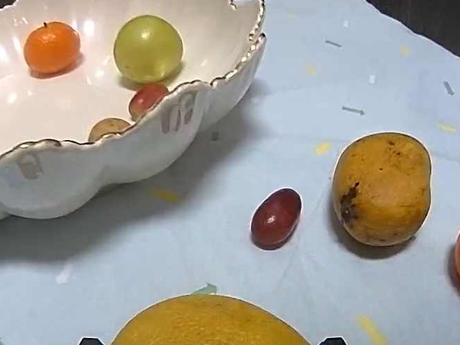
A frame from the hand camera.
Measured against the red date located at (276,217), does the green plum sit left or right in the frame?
Left.
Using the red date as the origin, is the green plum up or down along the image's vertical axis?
Up.
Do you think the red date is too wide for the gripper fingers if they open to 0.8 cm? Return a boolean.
True
